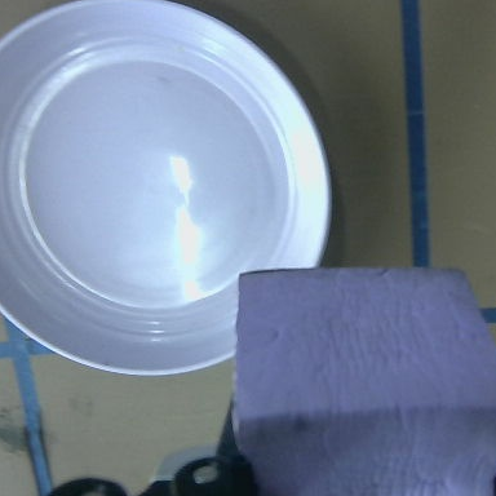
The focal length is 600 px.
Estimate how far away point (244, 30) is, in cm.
31.5
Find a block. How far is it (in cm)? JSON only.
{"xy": [367, 377], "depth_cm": 12.4}
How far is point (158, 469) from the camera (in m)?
0.364
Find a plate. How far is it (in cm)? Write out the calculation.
Pixel: (134, 177)
Opposite edges: (4, 315), (257, 47)
Size in pixels = √((257 − 4)² + (315 − 47)²) = 369 px
Physical size ≈ 18.9 cm
Distance = focal length × physical size ÷ size in pixels = 600 × 18.9 ÷ 369 = 30.7 cm
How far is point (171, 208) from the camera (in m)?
0.330
